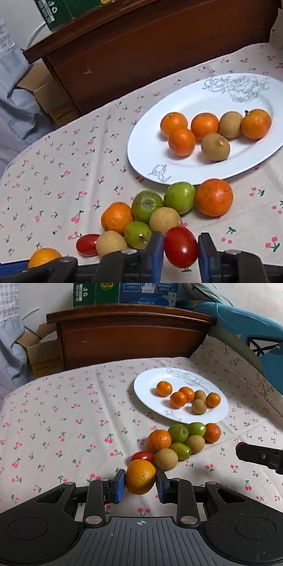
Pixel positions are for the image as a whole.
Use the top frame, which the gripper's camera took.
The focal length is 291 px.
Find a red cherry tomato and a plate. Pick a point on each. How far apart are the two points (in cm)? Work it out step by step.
Red cherry tomato: at (180, 246), depth ≈ 14.0 cm
Plate: at (280, 100), depth ≈ 30.9 cm
Gap in the image plane ≈ 16.4 cm
Depth gap = 30.9 - 14.0 = 16.9 cm
Straight-line distance = √(gap in the image plane² + depth gap²) = √(16.4² + 16.9²) = 23.5 cm
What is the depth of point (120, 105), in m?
0.47
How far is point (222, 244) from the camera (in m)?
0.22
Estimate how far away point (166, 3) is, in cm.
41.3
